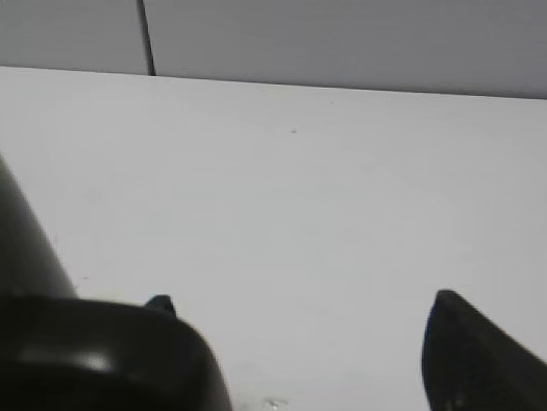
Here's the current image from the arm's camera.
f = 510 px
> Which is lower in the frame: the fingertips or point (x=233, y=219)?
the fingertips
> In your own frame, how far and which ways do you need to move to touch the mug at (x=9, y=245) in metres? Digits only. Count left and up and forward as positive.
(0.043, 0.040, -0.031)
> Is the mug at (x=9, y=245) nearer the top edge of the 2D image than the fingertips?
yes
